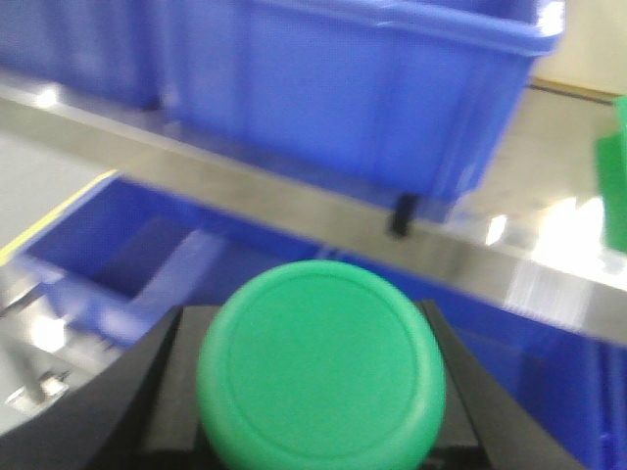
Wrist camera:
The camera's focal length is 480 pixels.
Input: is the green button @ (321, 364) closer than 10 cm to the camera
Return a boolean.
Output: True
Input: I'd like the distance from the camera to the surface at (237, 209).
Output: 46.9 cm.
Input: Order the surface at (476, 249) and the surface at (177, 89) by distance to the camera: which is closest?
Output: The surface at (476, 249).
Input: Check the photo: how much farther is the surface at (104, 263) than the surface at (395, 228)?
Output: 61.1 cm.
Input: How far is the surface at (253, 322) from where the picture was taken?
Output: 8.9 cm.
